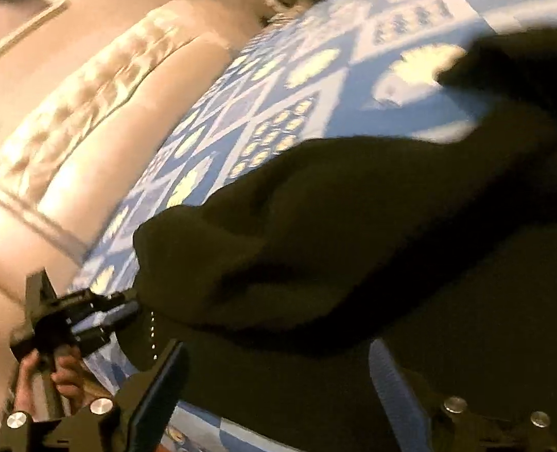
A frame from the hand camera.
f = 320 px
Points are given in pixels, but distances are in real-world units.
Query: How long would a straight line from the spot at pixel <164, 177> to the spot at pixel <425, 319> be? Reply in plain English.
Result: Straight-line distance, the spot at pixel <164, 177> to the spot at pixel <425, 319>: 79.0 centimeters.
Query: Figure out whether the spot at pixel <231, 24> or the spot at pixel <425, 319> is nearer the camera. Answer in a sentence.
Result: Of the spot at pixel <425, 319> and the spot at pixel <231, 24>, the shallower in depth is the spot at pixel <425, 319>.
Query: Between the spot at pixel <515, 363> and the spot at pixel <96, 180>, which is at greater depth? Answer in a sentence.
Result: Looking at the spot at pixel <515, 363> and the spot at pixel <96, 180>, the one further back is the spot at pixel <96, 180>.
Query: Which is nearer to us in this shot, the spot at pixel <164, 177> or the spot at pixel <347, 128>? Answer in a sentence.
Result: Of the spot at pixel <164, 177> and the spot at pixel <347, 128>, the camera is closer to the spot at pixel <347, 128>.
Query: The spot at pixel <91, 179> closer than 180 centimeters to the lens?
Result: yes
